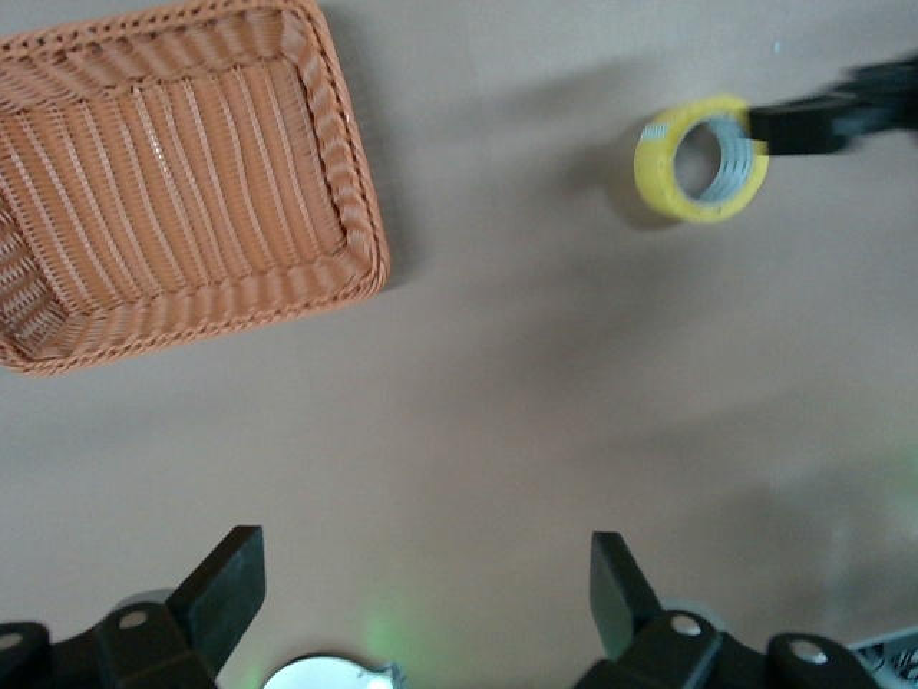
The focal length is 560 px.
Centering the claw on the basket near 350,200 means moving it 8.7 centimetres left and 16.4 centimetres up.
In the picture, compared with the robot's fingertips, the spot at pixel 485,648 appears lower.
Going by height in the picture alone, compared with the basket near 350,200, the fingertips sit lower.
